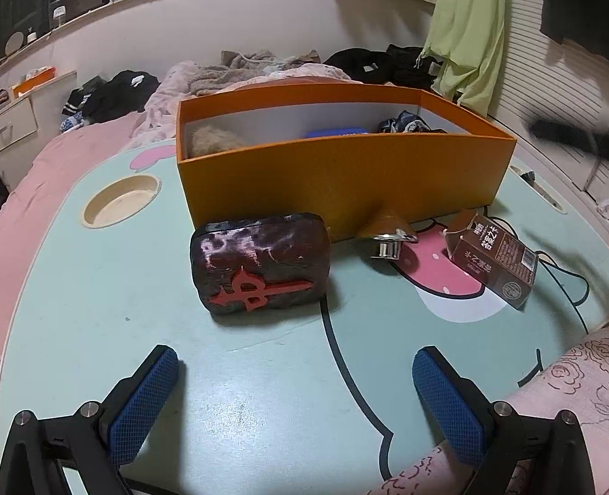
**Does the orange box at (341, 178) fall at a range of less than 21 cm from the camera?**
yes

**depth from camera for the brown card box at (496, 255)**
13.4 cm

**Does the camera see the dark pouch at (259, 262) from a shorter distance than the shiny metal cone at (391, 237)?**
yes

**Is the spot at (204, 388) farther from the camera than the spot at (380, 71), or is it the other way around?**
the spot at (380, 71)

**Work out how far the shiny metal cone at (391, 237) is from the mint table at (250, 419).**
10.6 cm

